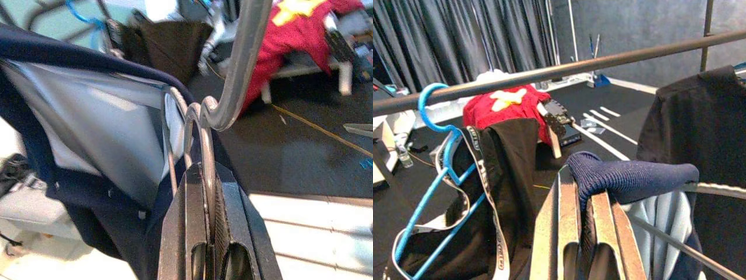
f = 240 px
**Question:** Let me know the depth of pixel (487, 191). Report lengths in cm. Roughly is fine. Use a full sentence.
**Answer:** By my estimate, pixel (487, 191) is 32cm from the camera.

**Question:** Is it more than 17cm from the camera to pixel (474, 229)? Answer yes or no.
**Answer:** Yes.

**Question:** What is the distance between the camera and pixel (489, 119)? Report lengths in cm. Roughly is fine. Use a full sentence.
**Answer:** Seen from the camera, pixel (489, 119) lies at a depth of 145cm.

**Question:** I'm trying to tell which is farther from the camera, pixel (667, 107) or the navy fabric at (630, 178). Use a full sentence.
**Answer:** Between pixel (667, 107) and the navy fabric at (630, 178), the greater distance from the camera belongs to pixel (667, 107).

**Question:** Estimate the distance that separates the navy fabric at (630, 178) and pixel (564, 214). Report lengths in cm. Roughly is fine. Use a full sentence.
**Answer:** The distance from the navy fabric at (630, 178) to pixel (564, 214) is 3cm.

